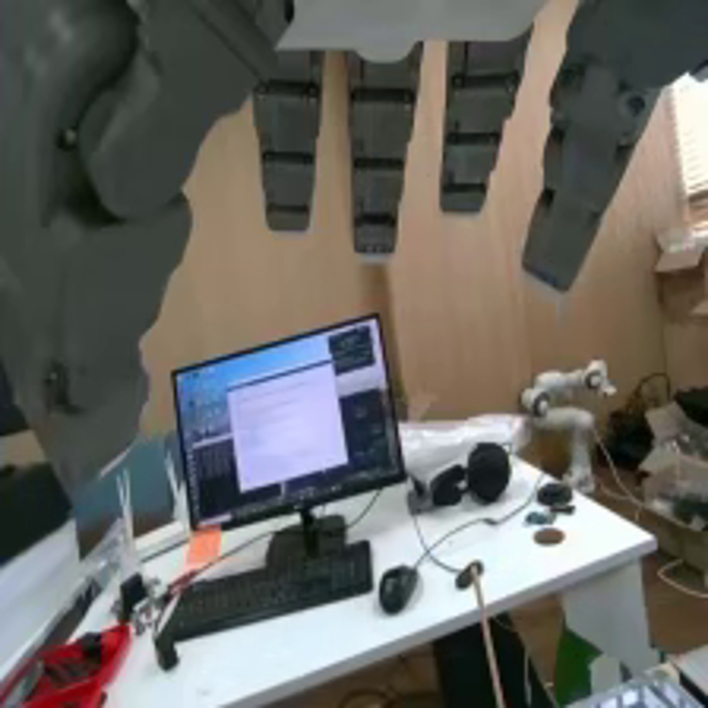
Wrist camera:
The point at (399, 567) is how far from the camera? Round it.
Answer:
0.8 meters.
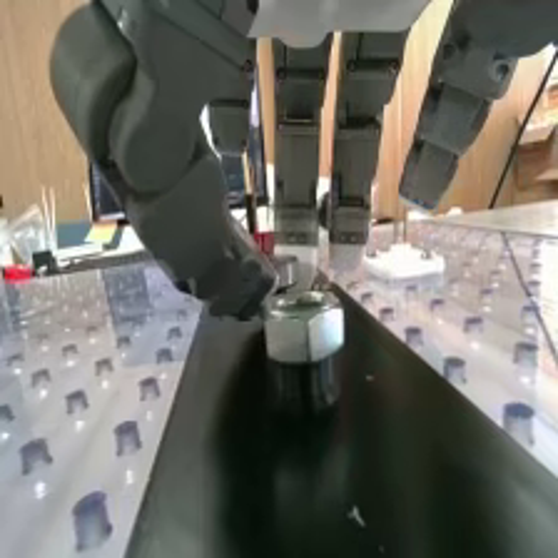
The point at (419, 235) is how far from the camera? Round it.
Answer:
0.3 meters.
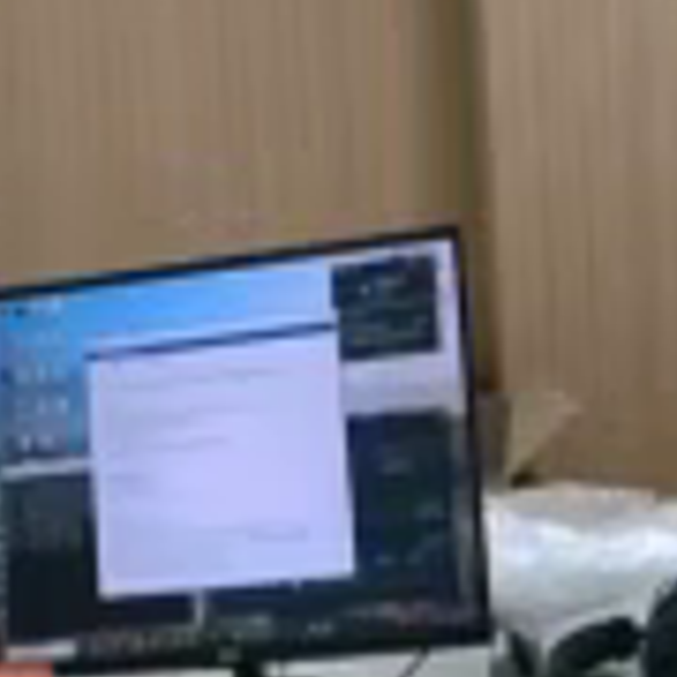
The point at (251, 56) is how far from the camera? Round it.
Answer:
2.6 meters.
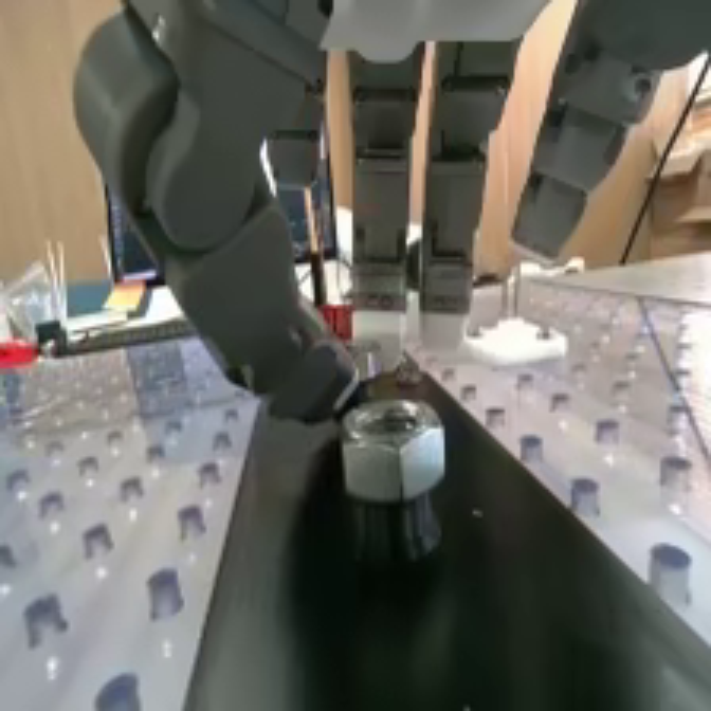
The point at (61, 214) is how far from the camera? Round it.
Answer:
2.4 meters.
